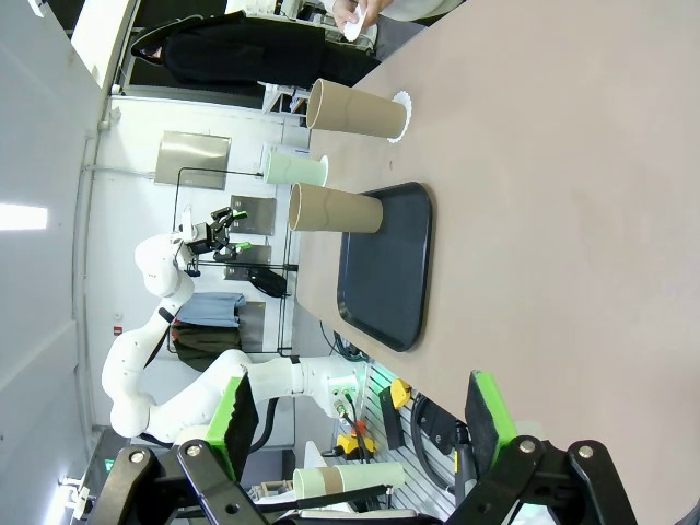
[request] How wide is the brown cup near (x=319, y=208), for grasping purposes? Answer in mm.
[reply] Around 68 mm
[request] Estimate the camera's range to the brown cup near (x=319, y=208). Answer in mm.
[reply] Around 650 mm
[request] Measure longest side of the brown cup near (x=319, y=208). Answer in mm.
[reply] Around 167 mm
